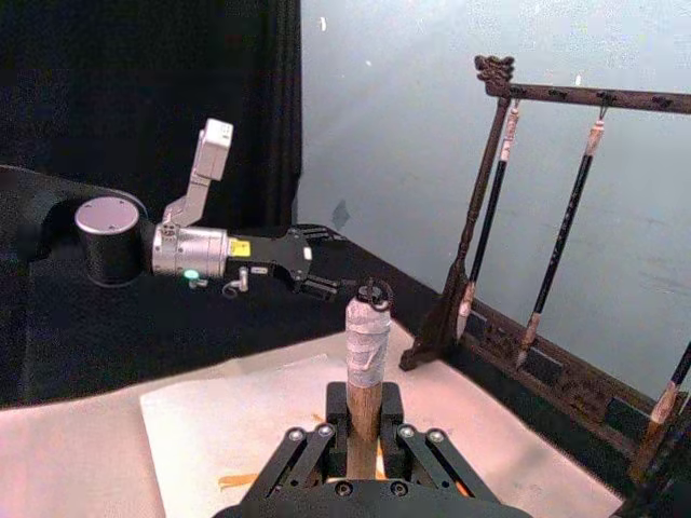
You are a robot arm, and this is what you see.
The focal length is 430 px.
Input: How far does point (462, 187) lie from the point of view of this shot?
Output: 0.694 m.
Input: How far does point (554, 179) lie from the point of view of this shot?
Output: 0.564 m.
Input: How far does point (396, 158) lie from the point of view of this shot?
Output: 0.816 m.
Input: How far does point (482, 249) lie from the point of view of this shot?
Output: 0.470 m.
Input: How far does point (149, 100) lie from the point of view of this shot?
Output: 0.945 m.
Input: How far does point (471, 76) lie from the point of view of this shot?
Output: 0.649 m.
